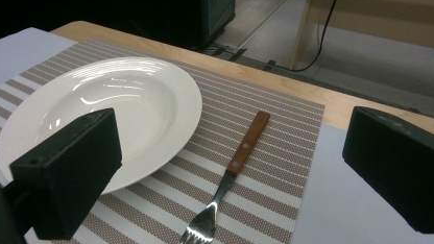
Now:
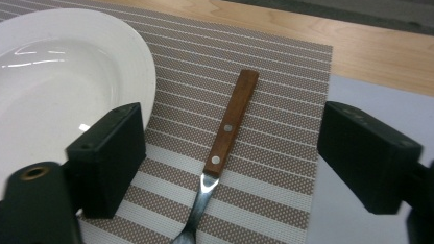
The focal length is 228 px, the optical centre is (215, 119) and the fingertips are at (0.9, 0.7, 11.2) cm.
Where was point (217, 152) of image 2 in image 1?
[237, 160]
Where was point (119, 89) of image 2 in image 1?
[174, 112]
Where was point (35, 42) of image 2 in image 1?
[127, 74]
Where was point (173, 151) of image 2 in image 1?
[205, 158]
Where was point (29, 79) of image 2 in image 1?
[116, 97]
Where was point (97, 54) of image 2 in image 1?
[163, 88]
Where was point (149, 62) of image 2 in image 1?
[198, 95]
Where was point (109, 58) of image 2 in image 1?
[170, 92]
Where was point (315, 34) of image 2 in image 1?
[314, 97]
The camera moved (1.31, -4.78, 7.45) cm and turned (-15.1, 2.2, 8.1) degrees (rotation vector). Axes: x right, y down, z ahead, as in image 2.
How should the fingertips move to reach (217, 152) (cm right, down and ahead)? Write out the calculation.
Same point in image 1: (237, 160)
Lens distortion: small
With the camera's turn undone = (237, 160) rotated by (15.1, -2.2, -8.1) degrees = (229, 97)
Disparity in y = 97 − 152 = -55 px
Pixels from centre = 97 − 119 = -22 px
Depth = (focal length × move down − pixels from centre × move ahead) / disparity = (228 × (-4.78) − (-22) × 7.45) / (-55) = (-1089.84 − (-163.9)) / (-55) = -925.94 / (-55) = 16.8 cm
Right of the camera = (x − centre x) × depth / focal length = (217 − 215) × 16.8 / 228 = 0.1 cm
Down from the camera = (y − centre y) × depth / focal length = (152 − 119) × 16.8 / 228 = 2.4 cm
From the fingertips = (right, down, depth) − fingertips = (0.1, 2.4, 16.8) − (0.9, 0.7, 11.2) = (-0.8, 1.7, 5.6) cm
Between the fingers? no
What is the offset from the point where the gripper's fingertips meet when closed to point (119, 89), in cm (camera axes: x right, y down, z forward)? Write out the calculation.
Same point in image 1: (174, 112)
Lens distortion: small
With the camera's turn undone = (174, 112) rotated by (15.1, -2.2, -8.1) degrees = (158, 57)
Disparity in x = 158 − 119 = 39 px
Pixels from centre = 158 − 215 = -57 px
Depth = (focal length × move right − pixels from centre × move ahead) / disparity = (228 × 1.31 − (-57) × 7.45) / 39 = (298.68 − (-424.65)) / 39 = 723.33 / 39 = 18.5 cm
Right of the camera = (x − centre x) × depth / focal length = (119 − 215) × 18.5 / 228 = -7.8 cm
Down from the camera = (y − centre y) × depth / focal length = (89 − 119) × 18.5 / 228 = -2.4 cm
From the fingertips = (right, down, depth) − fingertips = (-7.8, -2.4, 18.5) − (0.9, 0.7, 11.2) = (-8.7, -3.1, 7.3) cm
Between the fingers? no
